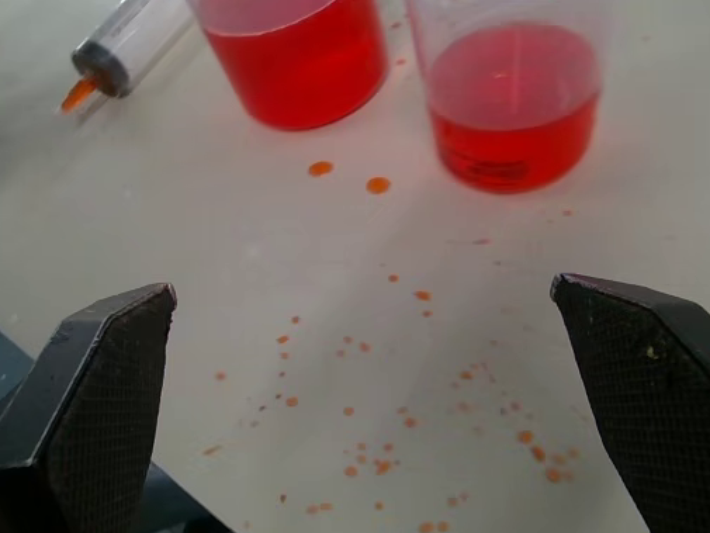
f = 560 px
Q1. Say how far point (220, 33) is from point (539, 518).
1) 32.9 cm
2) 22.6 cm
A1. 2) 22.6 cm

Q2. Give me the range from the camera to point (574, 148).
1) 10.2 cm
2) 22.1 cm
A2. 2) 22.1 cm

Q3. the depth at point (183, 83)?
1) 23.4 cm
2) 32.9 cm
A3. 2) 32.9 cm

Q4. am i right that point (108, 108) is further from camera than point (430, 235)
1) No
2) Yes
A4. 2) Yes

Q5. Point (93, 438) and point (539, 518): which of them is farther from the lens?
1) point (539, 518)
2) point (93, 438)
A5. 1) point (539, 518)

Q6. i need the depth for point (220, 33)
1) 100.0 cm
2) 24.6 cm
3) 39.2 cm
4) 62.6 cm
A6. 2) 24.6 cm

